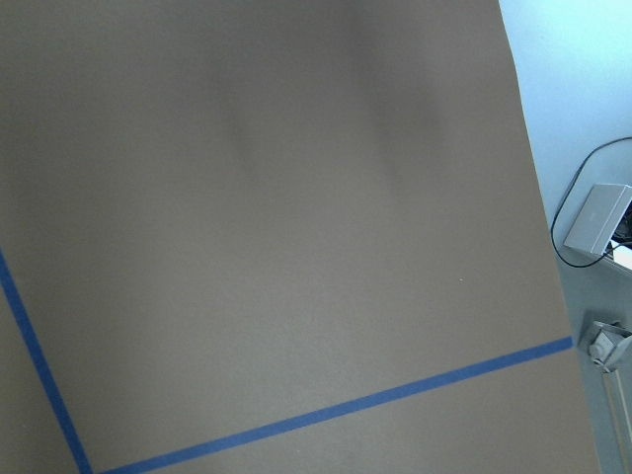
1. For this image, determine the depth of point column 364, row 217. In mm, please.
Roughly 344 mm from the viewpoint.
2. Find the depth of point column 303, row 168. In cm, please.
33.6 cm or so.
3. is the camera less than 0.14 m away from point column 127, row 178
No
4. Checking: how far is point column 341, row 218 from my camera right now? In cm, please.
Close to 34.3 cm.
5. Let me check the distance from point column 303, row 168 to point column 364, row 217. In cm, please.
roughly 5.9 cm
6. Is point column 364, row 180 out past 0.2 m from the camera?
Yes
